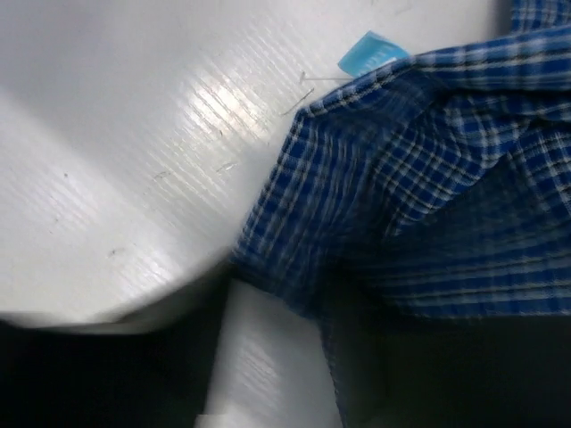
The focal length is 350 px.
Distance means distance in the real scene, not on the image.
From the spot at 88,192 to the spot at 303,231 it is 3.6 inches.
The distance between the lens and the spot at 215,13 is 5.4 inches.
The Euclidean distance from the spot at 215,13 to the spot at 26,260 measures 5.2 inches.
